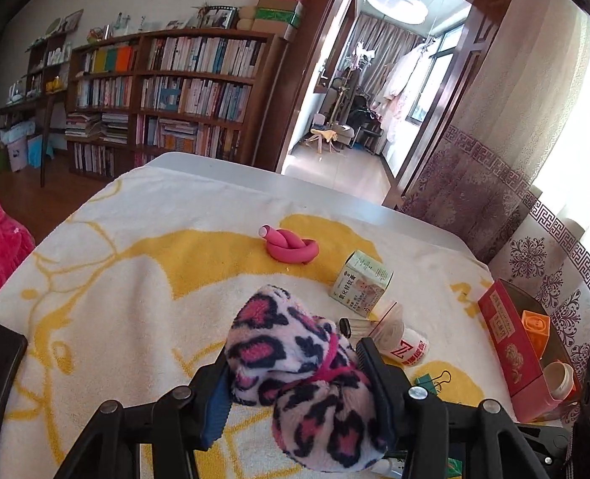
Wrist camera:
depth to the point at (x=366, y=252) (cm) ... 38
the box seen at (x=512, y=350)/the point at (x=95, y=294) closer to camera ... point at (x=95, y=294)
